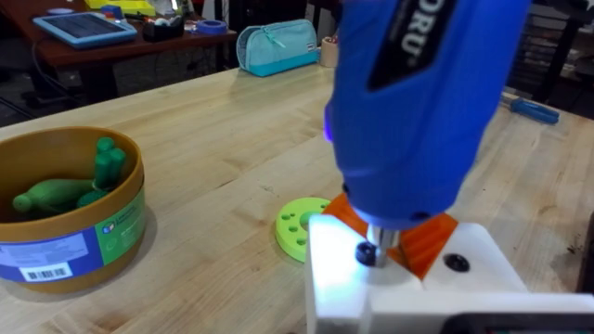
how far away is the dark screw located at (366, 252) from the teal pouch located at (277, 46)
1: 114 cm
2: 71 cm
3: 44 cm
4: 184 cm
2
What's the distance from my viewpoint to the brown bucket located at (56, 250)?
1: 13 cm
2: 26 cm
2
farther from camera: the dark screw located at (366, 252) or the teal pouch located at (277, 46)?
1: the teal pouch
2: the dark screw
1
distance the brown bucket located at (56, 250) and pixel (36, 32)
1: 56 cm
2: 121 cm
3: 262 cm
2
